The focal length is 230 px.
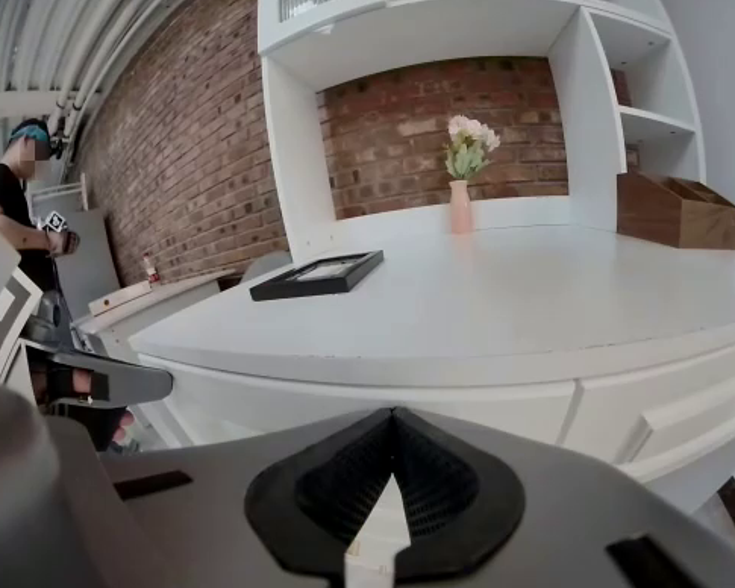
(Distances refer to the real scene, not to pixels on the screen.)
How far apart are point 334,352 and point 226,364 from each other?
0.08 meters

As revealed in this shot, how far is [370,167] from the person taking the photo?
687 millimetres

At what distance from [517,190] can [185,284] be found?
126.0cm

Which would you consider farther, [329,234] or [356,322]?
[329,234]

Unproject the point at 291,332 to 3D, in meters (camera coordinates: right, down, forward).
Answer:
(-0.049, 0.025, 0.144)

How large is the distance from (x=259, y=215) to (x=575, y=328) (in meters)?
1.01

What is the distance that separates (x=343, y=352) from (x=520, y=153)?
2.538 ft

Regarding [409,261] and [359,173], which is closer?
[409,261]

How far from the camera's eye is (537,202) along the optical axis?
0.50 meters

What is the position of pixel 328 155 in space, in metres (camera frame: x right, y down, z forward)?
(-0.141, -0.469, 0.711)

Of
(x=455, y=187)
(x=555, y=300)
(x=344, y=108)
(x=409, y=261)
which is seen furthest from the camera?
(x=344, y=108)

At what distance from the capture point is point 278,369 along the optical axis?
0.387 feet

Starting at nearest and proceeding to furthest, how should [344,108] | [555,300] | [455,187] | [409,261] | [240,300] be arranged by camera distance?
[555,300], [240,300], [409,261], [455,187], [344,108]

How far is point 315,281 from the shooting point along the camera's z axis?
20.9 centimetres

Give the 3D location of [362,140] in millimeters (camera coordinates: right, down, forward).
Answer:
(-23, -495, 662)

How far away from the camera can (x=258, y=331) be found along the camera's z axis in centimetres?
15.5

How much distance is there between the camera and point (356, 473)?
7.8 cm

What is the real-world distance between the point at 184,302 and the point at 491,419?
98.8 cm

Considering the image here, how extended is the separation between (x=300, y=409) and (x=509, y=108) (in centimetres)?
85.6

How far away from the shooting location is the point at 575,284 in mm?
129

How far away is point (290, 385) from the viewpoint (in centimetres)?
11.6

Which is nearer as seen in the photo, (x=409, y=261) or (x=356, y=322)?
(x=356, y=322)

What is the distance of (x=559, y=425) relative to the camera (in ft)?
0.26
